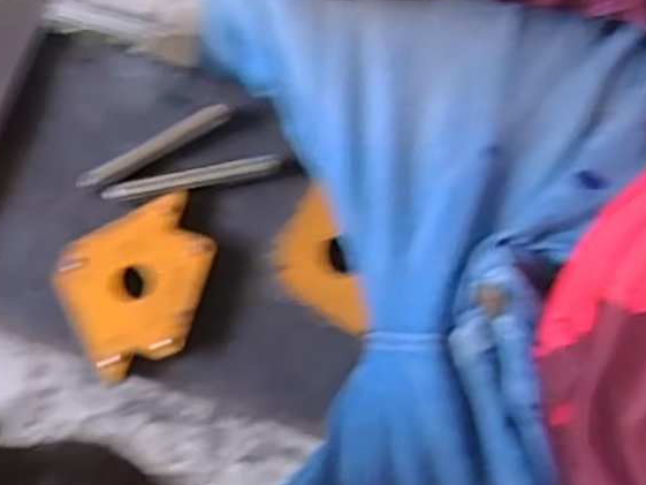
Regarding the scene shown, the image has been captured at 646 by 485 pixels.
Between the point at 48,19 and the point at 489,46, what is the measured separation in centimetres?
75.6

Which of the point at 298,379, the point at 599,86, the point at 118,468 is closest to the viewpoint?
the point at 118,468

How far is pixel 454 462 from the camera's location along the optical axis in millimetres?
449

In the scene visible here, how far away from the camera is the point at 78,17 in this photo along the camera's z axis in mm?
1085

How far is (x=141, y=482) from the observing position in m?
0.37

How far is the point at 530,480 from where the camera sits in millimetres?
433

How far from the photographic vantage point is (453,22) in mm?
509

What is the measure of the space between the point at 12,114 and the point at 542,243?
42.6 centimetres

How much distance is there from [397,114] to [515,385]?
0.18m

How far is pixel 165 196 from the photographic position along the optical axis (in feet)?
1.99

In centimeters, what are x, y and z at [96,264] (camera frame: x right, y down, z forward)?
(-17.0, 1.6, 58.9)

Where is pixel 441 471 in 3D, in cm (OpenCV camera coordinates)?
(6.6, 12.9, 45.3)

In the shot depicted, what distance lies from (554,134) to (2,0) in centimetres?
82.6

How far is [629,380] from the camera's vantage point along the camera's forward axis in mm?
369

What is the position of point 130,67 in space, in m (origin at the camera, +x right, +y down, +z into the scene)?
(-0.155, -0.140, 0.643)

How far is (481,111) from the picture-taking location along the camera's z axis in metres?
0.49

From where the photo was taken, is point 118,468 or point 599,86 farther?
point 599,86

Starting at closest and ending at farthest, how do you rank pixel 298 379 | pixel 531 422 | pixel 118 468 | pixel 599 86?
pixel 118 468
pixel 531 422
pixel 599 86
pixel 298 379

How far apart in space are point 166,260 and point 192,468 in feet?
1.44

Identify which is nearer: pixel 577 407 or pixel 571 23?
pixel 577 407

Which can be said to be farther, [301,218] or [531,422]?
[301,218]

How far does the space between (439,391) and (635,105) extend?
196 millimetres

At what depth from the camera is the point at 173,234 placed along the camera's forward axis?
1.965 feet
